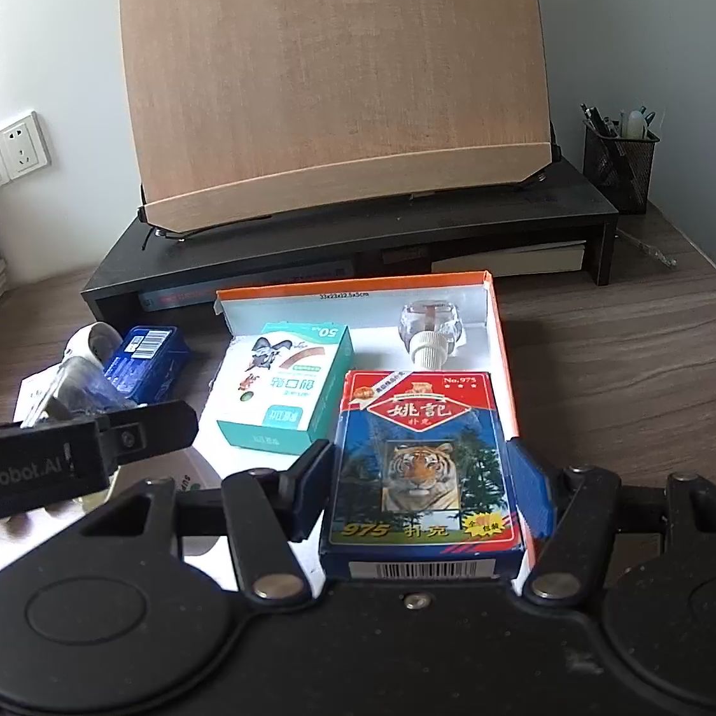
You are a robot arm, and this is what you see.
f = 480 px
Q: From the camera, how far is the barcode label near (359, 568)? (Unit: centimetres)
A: 10.8 cm
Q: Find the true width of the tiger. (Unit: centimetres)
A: 2.1 cm
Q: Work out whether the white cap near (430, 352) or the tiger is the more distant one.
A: The white cap
